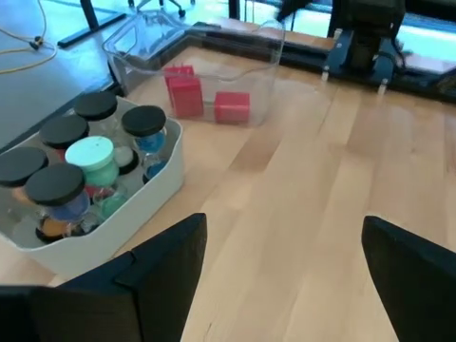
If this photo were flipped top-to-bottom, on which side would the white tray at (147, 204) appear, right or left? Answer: left
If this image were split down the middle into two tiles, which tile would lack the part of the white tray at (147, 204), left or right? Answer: right
